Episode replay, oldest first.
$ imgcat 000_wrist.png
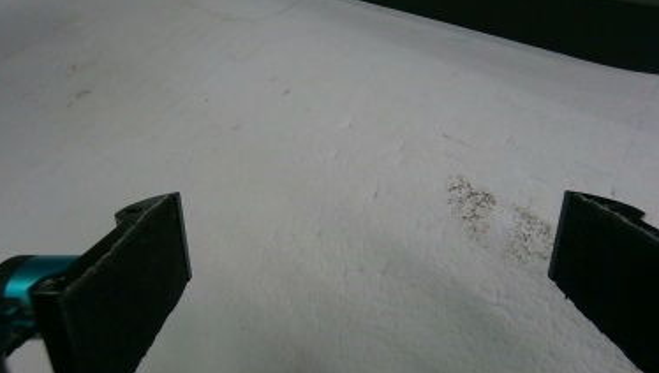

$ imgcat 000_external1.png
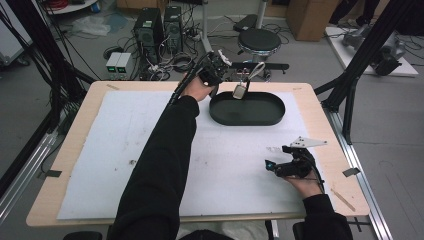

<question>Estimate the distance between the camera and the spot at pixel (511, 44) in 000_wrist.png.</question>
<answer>I'd estimate 0.199 m.</answer>
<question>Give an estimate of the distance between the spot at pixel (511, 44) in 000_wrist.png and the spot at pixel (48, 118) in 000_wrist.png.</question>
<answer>About 0.259 m apart.</answer>
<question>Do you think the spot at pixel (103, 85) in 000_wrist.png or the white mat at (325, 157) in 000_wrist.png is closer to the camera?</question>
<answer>The nearer one is the white mat at (325, 157) in 000_wrist.png.</answer>
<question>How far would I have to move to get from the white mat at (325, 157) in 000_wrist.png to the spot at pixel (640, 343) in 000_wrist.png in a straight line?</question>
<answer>That's roughly 0.124 m.</answer>
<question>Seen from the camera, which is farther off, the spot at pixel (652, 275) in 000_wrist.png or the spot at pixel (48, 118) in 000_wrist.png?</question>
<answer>That's the spot at pixel (48, 118) in 000_wrist.png.</answer>
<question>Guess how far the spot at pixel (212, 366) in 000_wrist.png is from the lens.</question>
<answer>Looks like 0.123 m.</answer>
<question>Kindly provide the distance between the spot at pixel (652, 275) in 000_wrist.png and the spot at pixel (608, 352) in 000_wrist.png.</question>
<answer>0.059 m</answer>
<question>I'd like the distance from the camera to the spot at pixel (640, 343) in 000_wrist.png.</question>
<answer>Somewhere near 0.071 m.</answer>
